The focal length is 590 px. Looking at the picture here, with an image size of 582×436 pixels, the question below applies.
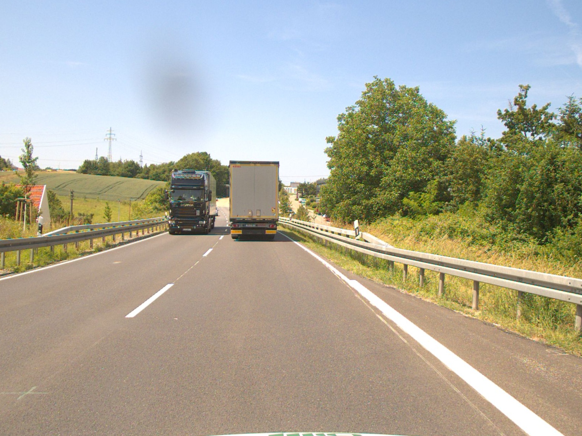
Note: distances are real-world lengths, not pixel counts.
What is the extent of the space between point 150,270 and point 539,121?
28.5m

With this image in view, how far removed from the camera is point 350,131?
1891 inches

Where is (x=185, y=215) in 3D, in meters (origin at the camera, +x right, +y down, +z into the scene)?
(-6.87, -0.19, 38.27)

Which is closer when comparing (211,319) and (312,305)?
(211,319)

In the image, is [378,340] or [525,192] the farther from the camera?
[525,192]

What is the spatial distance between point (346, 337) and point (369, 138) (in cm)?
4300

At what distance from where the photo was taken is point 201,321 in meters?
8.53

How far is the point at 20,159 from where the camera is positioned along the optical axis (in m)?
28.9

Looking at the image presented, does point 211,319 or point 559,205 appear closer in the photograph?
point 211,319

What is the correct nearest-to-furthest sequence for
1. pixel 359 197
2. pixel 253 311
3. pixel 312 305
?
pixel 253 311 < pixel 312 305 < pixel 359 197

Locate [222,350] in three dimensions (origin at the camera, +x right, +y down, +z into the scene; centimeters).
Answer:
(-78, 145, 678)

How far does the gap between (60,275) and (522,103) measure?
3165cm

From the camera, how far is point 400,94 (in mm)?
49007

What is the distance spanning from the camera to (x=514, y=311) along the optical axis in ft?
29.9

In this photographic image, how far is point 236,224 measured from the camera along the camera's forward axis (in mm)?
32214

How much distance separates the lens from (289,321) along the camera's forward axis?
8.62m

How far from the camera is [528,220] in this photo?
28.4 meters

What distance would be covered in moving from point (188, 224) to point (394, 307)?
29491 millimetres

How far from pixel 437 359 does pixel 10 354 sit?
4704 millimetres

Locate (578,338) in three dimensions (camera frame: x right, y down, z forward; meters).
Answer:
(3.61, 1.45, 7.46)

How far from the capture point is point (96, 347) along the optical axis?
6.87 m

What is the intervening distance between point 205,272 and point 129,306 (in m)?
5.59

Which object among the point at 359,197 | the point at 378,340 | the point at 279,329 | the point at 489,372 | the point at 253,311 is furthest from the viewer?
the point at 359,197
